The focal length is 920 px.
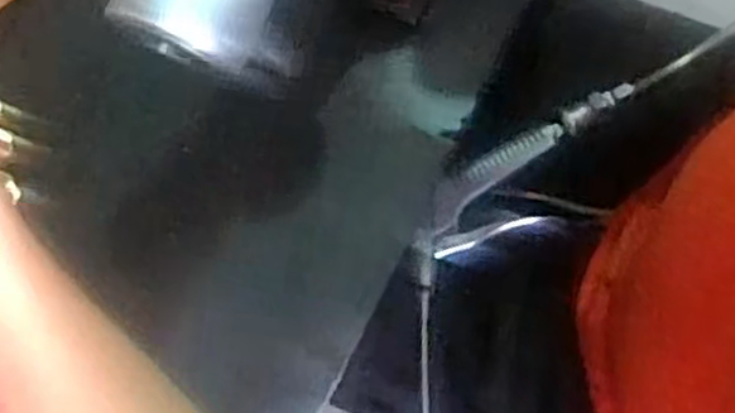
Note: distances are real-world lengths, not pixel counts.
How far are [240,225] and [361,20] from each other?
4.76 inches

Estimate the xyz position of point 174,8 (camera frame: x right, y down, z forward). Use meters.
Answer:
(-0.060, -0.062, 0.289)

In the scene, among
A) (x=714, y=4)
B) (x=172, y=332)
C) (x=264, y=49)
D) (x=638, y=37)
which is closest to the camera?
(x=264, y=49)

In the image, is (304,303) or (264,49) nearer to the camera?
(264,49)

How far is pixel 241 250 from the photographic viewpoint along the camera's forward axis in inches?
18.37

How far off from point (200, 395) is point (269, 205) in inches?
3.86

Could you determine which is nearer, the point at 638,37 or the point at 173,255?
the point at 173,255

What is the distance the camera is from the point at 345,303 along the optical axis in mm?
468

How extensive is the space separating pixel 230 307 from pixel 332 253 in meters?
0.06

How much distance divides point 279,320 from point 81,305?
6.03 inches

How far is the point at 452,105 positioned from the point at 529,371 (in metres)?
0.21

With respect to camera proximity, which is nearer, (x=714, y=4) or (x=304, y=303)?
(x=304, y=303)

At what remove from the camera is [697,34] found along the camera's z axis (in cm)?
60.0

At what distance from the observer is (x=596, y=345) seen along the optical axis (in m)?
0.54

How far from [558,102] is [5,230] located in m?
0.37

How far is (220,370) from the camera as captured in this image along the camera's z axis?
452 millimetres

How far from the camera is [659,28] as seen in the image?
602 millimetres

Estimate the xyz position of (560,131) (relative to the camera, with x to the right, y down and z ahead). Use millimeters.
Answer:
(123, -48, 579)

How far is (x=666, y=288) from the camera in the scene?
41.8 cm

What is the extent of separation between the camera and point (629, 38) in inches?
23.59

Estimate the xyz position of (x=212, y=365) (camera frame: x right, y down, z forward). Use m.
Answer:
(-0.074, 0.076, 0.452)

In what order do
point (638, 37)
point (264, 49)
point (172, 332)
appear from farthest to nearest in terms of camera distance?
1. point (638, 37)
2. point (172, 332)
3. point (264, 49)

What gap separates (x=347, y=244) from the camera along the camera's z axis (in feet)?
1.55
